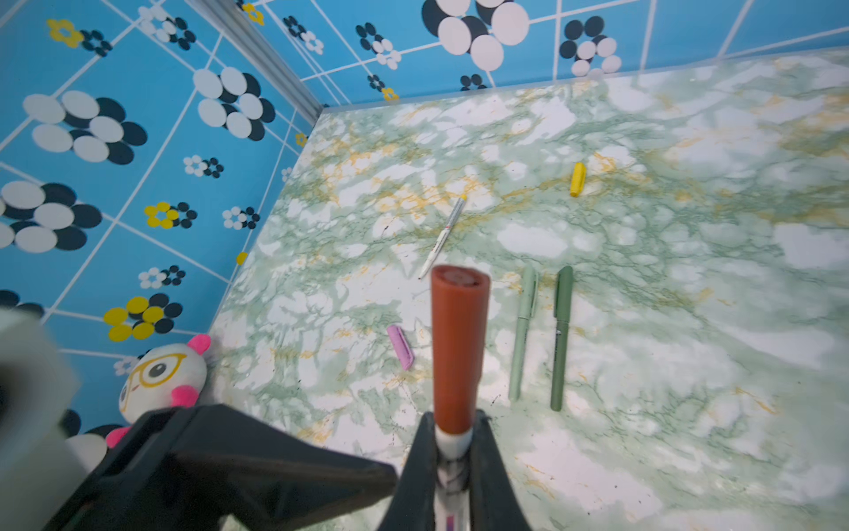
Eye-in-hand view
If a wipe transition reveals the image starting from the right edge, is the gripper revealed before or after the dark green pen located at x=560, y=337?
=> after
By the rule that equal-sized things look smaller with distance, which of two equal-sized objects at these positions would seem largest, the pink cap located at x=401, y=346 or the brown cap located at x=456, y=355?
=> the brown cap
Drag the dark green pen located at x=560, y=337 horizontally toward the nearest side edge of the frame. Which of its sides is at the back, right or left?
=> left
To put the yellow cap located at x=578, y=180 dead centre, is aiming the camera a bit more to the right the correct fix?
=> yes
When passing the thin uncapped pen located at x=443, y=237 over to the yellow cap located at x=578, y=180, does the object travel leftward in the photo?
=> no
